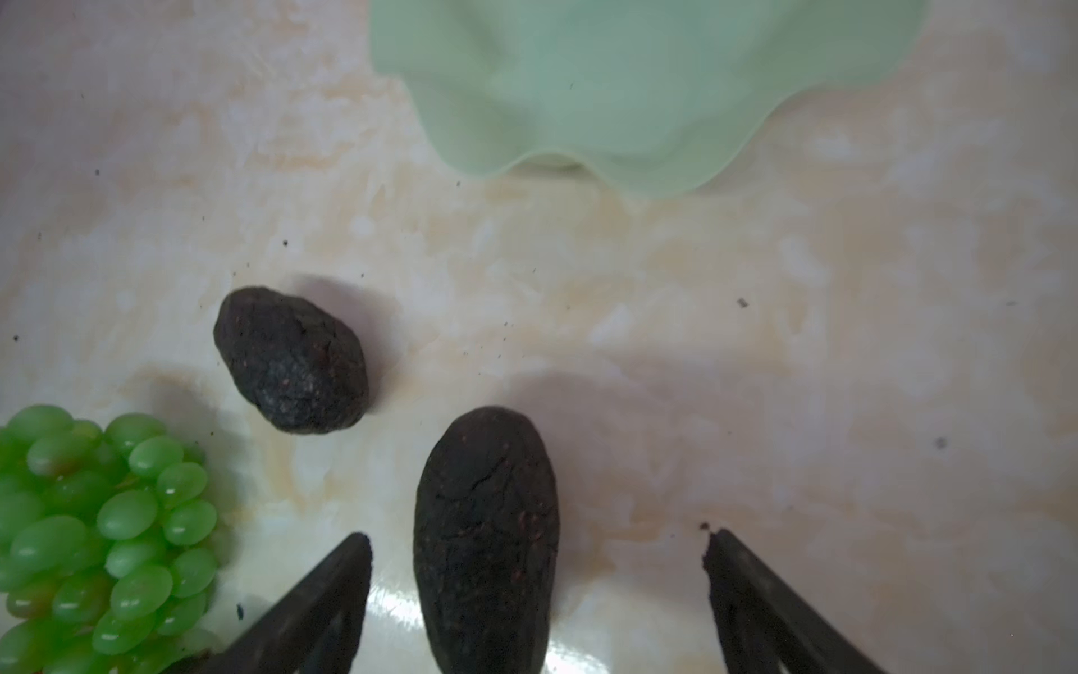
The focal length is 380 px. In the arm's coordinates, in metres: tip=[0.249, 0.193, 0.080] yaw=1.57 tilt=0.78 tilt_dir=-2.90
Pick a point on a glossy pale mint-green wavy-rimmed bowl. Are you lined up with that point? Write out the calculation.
Glossy pale mint-green wavy-rimmed bowl: pixel (638, 90)
Where the gripper would land if lowered straight down: (558, 522)
Error right in the image ~ 0.043 m
Error up in the image ~ 0.195 m
Image right, in the arm's axes = (cos(yaw), sin(yaw)) = (cos(1.57), sin(1.57)) = (0.001, 1.000)
Image up, in the arm's axes = (-sin(yaw), cos(yaw)) = (-1.000, 0.001)
Move = error right * image right + error up * image up = 0.043 * (0.001, 1.000) + 0.195 * (-1.000, 0.001) = (-0.195, 0.043) m
Target = tip + move = (0.249, 0.193) + (-0.195, 0.043) = (0.054, 0.236) m
Length of the move = sqrt((-0.195)**2 + 0.043**2) = 0.200 m
Lined up (within 0.02 m)? 0.200 >= 0.02, so no
